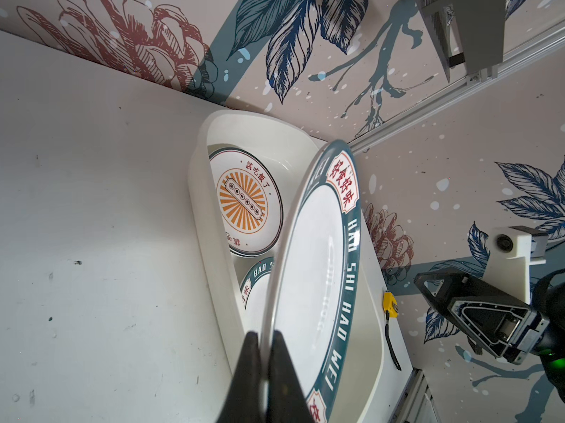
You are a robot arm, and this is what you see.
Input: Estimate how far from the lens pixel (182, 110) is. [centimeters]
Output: 39.4 centimeters
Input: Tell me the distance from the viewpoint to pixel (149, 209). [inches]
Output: 11.9 inches
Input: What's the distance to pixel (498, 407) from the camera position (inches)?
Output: 27.4 inches
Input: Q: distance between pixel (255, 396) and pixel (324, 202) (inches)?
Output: 4.9 inches
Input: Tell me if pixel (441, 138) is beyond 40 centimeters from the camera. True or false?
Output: true
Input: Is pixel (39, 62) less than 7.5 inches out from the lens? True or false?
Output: false
